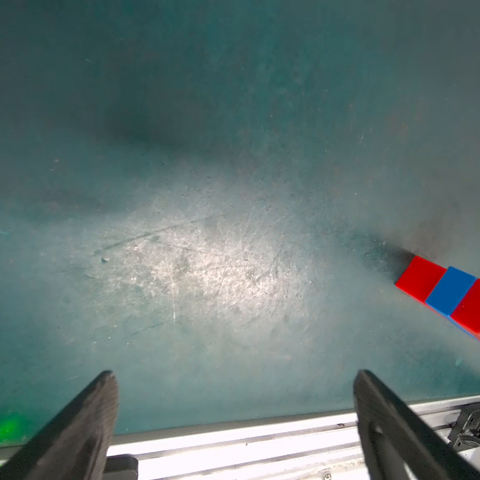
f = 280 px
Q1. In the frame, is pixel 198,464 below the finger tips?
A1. yes

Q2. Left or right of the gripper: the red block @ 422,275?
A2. right

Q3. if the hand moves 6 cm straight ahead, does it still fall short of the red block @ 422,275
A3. yes

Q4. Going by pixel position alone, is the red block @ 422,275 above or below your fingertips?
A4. above

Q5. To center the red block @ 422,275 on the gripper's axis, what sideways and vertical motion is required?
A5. right 15.4 cm, then down 4.0 cm

